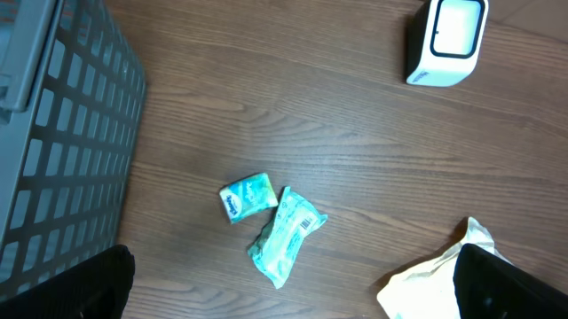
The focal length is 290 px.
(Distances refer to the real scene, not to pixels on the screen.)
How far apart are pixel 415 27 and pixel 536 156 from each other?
1.017 feet

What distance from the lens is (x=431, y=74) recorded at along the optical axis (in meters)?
0.44

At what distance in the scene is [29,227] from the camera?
22.1cm

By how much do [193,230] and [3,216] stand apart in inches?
10.20

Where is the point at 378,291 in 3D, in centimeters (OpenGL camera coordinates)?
(14.8, -21.0, -45.7)

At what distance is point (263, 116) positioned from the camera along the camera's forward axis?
454 millimetres

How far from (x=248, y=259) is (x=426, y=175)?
31.7cm

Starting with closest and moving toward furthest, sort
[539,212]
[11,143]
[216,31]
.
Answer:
[11,143] < [216,31] < [539,212]

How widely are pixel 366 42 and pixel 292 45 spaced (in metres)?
0.13

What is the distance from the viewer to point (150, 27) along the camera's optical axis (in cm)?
44.4

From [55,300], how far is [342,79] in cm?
46.2

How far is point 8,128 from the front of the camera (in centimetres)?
19.1

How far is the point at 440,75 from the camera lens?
444 millimetres

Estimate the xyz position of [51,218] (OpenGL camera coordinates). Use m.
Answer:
(-0.204, -0.051, -0.249)

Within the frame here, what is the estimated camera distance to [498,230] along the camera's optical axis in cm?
48.3

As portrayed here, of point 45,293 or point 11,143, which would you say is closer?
point 45,293

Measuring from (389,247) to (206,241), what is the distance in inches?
11.35

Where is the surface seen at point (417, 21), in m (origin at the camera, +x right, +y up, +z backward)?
(0.211, 0.222, -0.457)

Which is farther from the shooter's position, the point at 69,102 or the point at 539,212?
the point at 539,212

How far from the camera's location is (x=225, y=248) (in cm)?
43.7

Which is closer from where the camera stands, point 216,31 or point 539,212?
point 216,31

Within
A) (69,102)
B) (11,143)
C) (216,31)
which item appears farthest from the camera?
(216,31)

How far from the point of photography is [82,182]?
0.29 metres
